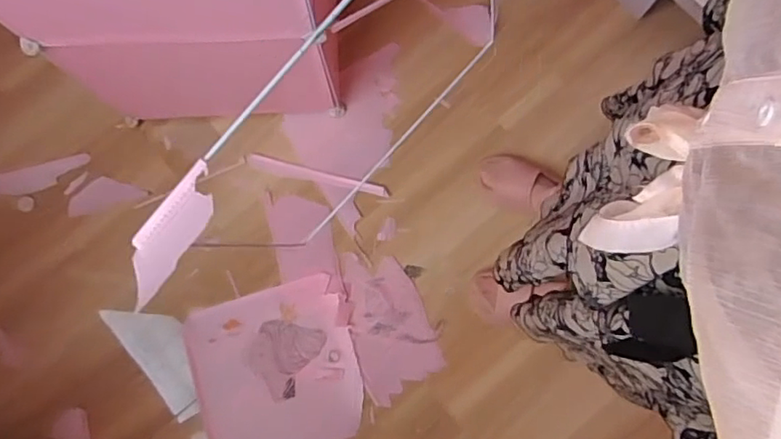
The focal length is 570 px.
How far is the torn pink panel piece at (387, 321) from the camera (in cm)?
118.9
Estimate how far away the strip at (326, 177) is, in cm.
124.8
